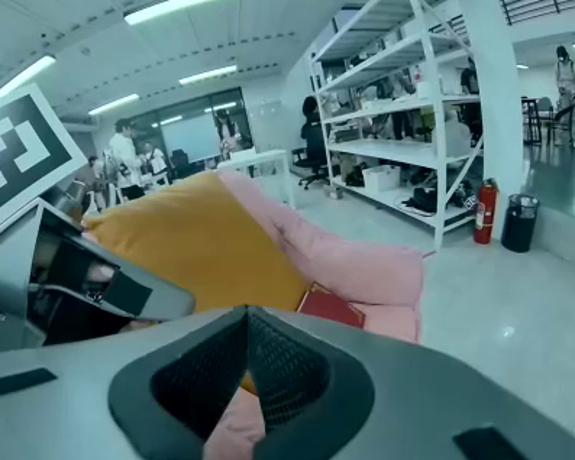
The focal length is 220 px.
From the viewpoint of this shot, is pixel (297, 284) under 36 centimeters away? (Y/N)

N

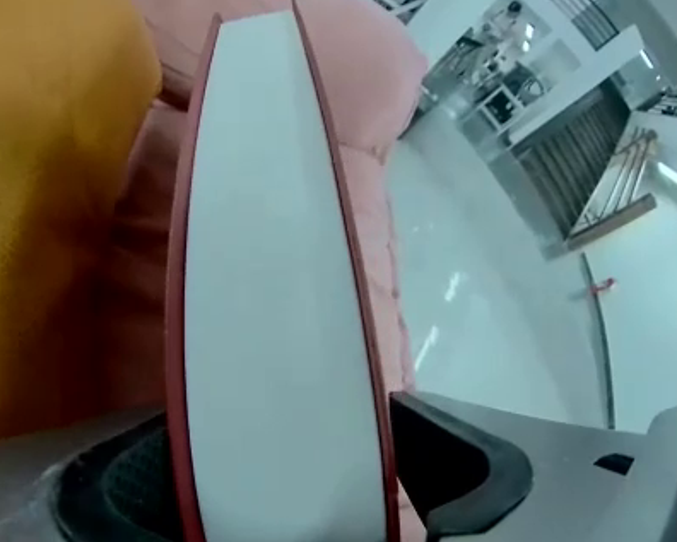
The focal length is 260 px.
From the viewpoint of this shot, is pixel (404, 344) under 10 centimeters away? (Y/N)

N

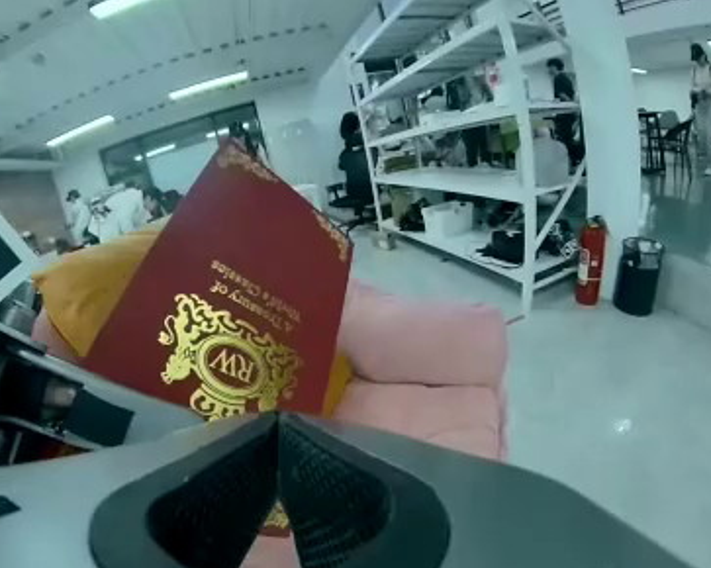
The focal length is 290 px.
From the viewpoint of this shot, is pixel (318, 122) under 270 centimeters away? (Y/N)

N

